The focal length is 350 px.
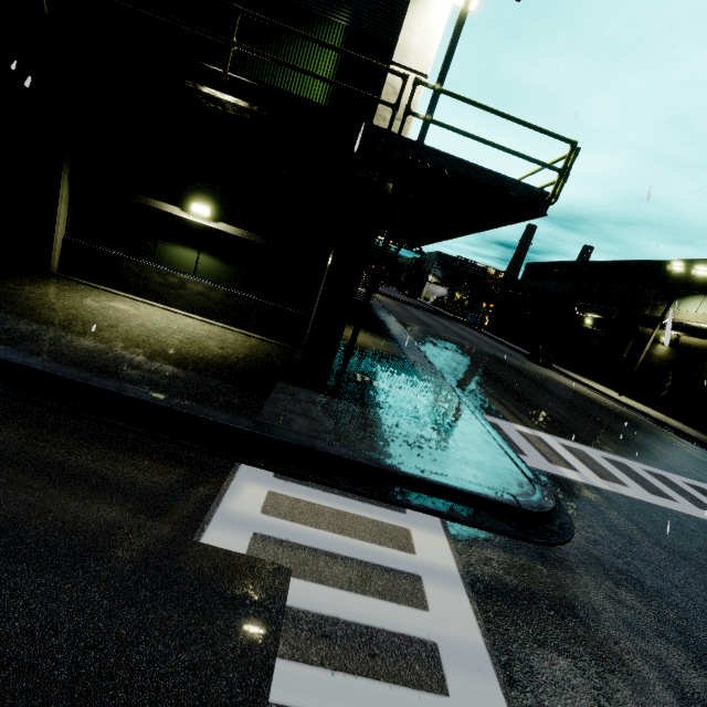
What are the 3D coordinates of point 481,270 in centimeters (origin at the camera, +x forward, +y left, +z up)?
(4984, -1799, 1176)

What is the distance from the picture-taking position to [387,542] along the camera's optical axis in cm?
419

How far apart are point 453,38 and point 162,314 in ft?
32.0

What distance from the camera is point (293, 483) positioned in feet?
15.3

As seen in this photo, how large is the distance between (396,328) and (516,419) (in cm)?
1078

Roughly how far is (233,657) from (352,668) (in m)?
0.92

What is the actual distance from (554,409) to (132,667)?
16099 mm

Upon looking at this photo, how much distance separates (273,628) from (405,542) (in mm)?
1928

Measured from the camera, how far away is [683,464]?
1304cm

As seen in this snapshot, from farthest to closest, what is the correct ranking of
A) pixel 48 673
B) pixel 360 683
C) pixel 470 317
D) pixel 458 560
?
pixel 470 317 → pixel 458 560 → pixel 360 683 → pixel 48 673

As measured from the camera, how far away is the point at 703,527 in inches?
309

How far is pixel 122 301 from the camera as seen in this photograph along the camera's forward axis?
936cm

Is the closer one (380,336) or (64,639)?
(64,639)

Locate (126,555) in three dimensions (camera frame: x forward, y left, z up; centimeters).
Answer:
(303, 194, -173)

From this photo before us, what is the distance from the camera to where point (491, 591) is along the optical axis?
399 cm

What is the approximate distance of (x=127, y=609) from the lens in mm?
2641

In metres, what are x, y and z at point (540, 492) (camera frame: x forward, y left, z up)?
(6.18, -3.27, -2.42)

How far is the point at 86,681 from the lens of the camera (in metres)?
2.19

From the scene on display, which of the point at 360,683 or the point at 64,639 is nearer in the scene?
the point at 64,639

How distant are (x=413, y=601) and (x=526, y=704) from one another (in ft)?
3.65

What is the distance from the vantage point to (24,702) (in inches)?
79.7

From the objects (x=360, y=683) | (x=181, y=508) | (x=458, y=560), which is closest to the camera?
(x=360, y=683)
